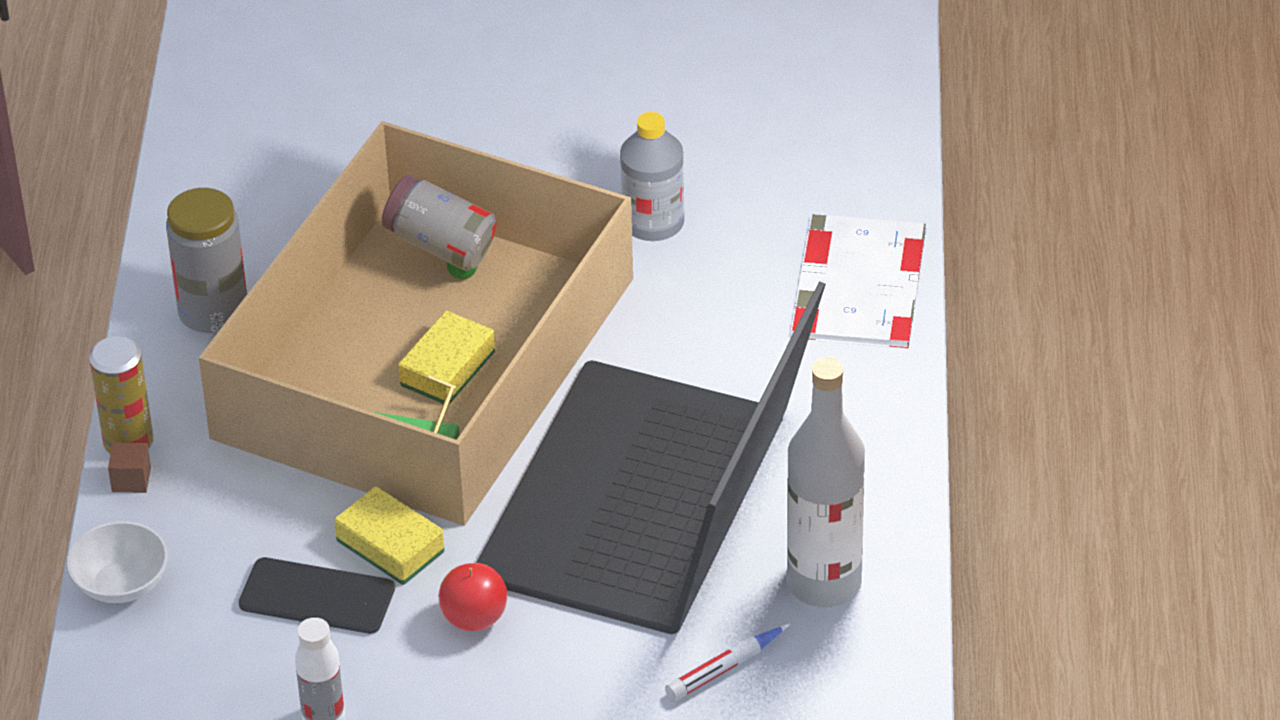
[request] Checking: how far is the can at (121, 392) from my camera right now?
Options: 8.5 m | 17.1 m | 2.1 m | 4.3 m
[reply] 4.3 m
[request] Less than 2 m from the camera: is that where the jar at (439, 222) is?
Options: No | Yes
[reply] No
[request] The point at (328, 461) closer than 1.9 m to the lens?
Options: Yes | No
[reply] No
